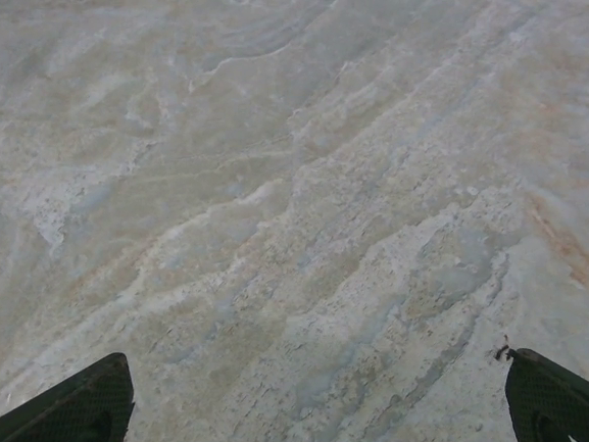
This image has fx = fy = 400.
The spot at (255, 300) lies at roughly 17cm from the camera.
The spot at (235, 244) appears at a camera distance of 18cm.
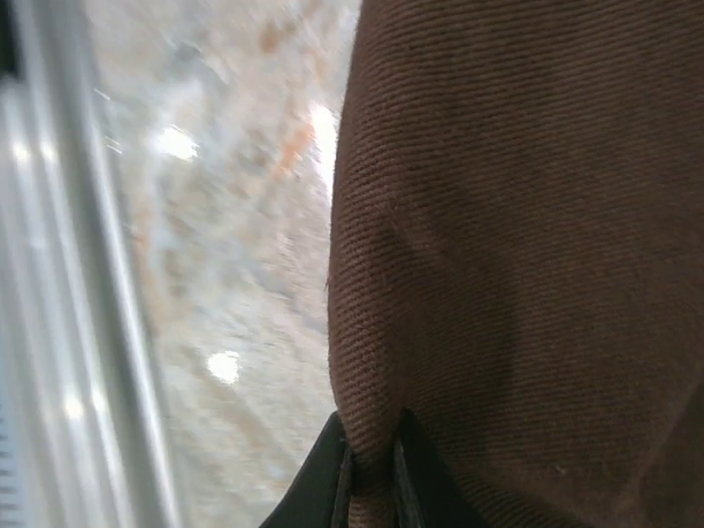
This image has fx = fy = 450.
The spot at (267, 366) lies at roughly 19cm from the camera.
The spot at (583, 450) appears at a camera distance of 11cm.
